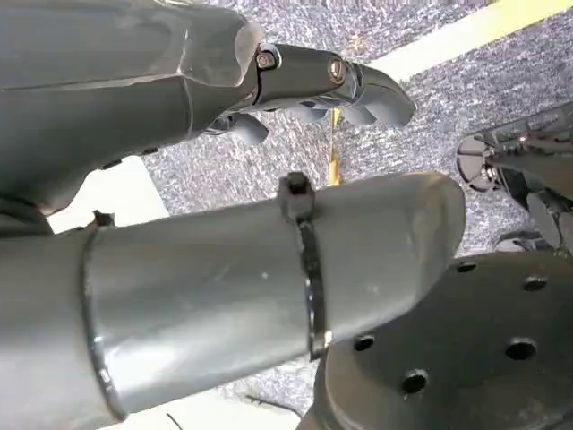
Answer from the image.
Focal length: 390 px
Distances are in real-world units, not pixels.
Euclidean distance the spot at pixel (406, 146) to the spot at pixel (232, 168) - 416 millimetres.
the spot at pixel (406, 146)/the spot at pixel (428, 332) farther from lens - The spot at pixel (406, 146).
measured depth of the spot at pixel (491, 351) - 102 millimetres.
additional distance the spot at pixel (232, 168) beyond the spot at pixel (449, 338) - 761 millimetres.
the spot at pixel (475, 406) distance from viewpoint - 92 millimetres.
